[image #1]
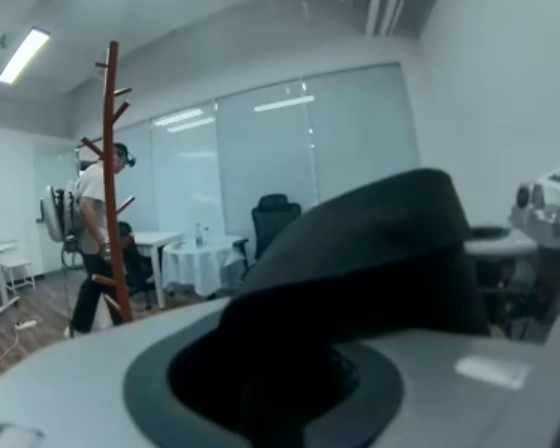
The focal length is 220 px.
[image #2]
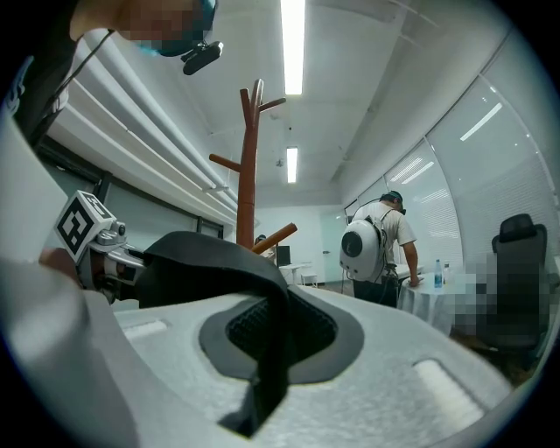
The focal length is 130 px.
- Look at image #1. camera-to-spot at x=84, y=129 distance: 10.2 feet.
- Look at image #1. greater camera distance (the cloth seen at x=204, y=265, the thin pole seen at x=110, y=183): The cloth.
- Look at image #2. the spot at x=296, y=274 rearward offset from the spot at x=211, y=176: 7.8 feet.
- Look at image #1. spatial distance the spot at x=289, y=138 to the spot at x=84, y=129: 13.0 feet.
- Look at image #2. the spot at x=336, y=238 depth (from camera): 13.4 feet.
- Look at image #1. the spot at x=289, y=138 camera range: 8.0 feet.
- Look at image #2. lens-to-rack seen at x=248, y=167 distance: 0.9 feet.
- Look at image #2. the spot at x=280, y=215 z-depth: 14.4 feet.
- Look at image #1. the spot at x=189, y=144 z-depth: 8.8 feet.
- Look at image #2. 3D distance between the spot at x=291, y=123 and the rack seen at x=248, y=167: 8.8 feet.
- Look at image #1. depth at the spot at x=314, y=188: 8.1 feet.
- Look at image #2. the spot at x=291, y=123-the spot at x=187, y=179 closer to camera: The spot at x=187, y=179.
